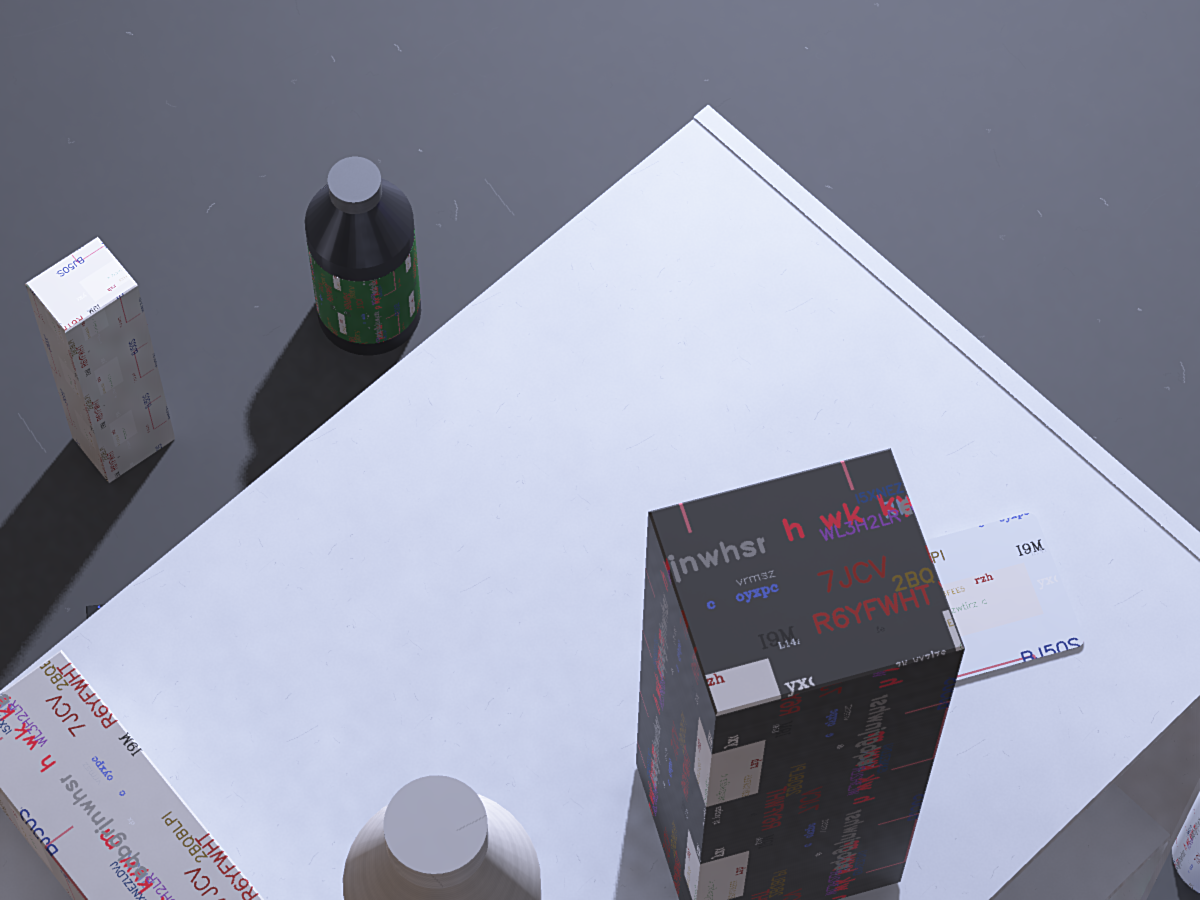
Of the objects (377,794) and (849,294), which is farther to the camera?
(849,294)

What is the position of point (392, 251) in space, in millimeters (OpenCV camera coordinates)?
(-118, -113, 1849)

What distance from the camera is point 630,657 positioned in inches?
44.68

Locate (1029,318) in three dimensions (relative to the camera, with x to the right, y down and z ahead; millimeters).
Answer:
(259, -79, 1955)

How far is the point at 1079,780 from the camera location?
3.660ft

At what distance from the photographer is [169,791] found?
3.522 feet

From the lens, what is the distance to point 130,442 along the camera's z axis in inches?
74.02

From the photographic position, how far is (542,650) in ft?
3.726

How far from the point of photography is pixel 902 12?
2054 mm

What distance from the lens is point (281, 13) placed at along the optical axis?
2.050 meters

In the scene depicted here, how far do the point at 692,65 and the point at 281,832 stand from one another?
1.015 meters

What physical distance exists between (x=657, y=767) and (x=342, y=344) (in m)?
0.907

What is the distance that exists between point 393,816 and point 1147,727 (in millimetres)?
315

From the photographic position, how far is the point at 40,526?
1.889m

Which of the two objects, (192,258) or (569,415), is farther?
(192,258)

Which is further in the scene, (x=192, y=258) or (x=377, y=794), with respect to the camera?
(x=192, y=258)

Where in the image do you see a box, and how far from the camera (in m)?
[792,683], 0.911 m

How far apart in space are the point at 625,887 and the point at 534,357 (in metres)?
0.206
